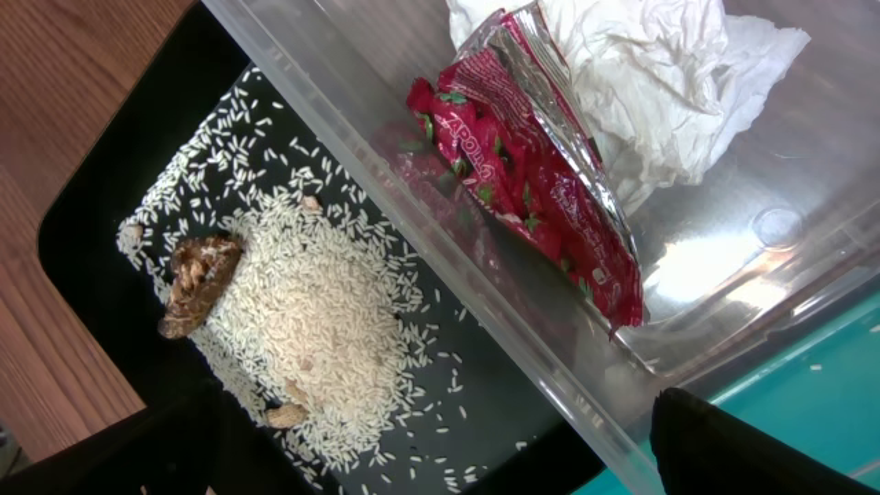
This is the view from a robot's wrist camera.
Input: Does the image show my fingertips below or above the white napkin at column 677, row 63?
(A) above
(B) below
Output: (B) below
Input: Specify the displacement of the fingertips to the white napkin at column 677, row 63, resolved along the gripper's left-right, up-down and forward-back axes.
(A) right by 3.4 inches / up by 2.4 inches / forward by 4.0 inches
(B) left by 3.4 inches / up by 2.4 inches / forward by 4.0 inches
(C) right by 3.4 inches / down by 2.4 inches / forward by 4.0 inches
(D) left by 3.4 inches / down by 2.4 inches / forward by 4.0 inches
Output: (A) right by 3.4 inches / up by 2.4 inches / forward by 4.0 inches
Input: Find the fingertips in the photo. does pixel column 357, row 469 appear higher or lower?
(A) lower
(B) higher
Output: (A) lower
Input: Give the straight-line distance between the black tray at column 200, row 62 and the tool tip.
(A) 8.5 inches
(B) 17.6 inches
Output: (A) 8.5 inches
